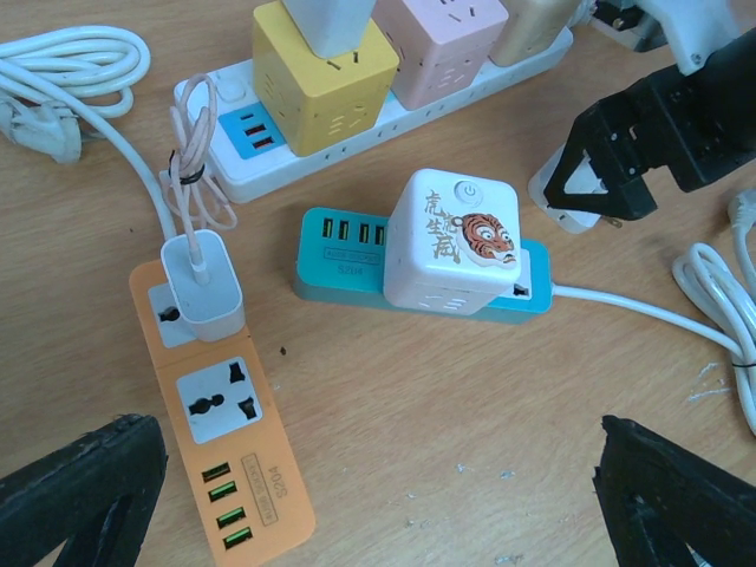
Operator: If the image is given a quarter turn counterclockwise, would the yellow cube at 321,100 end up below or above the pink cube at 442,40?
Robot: below
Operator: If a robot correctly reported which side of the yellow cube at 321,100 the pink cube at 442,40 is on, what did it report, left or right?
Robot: right
